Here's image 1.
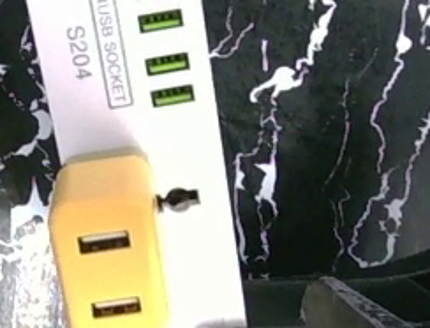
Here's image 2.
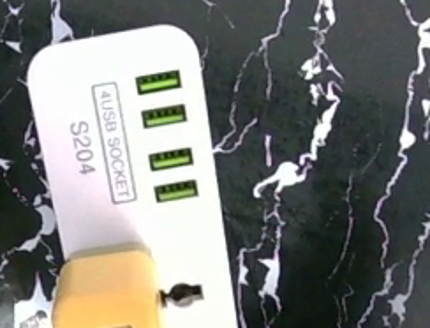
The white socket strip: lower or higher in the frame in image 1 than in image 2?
higher

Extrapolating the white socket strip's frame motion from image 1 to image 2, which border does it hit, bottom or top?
bottom

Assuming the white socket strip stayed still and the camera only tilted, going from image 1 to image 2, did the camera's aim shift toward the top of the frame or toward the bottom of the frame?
toward the top of the frame

